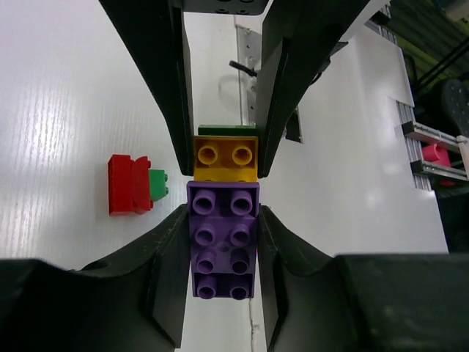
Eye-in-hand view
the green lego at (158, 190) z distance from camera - 33.0 centimetres
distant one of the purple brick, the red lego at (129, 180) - the red lego
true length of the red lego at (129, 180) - 6.2 centimetres
